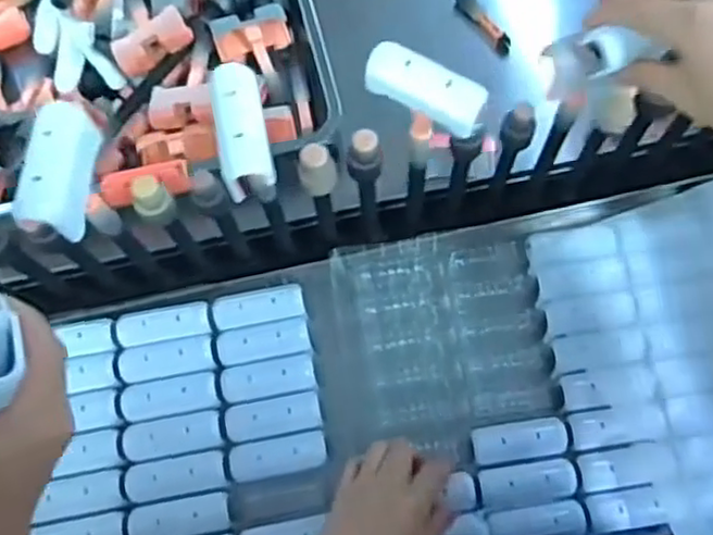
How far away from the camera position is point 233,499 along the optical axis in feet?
1.877

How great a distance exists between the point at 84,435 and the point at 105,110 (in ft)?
1.043

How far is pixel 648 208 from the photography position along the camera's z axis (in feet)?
2.074

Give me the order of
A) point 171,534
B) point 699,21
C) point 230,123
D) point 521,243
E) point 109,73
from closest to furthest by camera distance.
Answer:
point 699,21, point 230,123, point 171,534, point 521,243, point 109,73

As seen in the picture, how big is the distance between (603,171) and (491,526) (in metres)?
0.326

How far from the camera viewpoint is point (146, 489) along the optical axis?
1.891ft

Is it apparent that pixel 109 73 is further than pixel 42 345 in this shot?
Yes

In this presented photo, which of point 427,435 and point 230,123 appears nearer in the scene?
point 230,123

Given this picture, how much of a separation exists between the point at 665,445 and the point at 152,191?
43.5 cm

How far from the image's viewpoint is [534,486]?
561 millimetres

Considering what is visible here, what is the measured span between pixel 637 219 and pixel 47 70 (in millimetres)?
593

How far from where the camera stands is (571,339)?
601 millimetres

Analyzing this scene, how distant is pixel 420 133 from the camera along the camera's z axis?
1.644 feet

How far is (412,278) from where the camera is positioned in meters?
0.647

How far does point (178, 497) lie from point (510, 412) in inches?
10.63

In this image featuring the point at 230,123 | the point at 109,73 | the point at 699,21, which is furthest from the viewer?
the point at 109,73

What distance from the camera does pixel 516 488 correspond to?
0.561 m

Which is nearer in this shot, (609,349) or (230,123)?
(230,123)

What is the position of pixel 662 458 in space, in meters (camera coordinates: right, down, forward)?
(0.242, 0.151, 0.562)

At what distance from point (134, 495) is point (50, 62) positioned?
0.443m

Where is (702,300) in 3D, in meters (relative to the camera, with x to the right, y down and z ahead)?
(0.297, 0.028, 0.606)

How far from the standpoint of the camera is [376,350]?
619 mm

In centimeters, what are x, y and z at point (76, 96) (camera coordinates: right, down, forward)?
(-27.5, -16.9, 73.3)
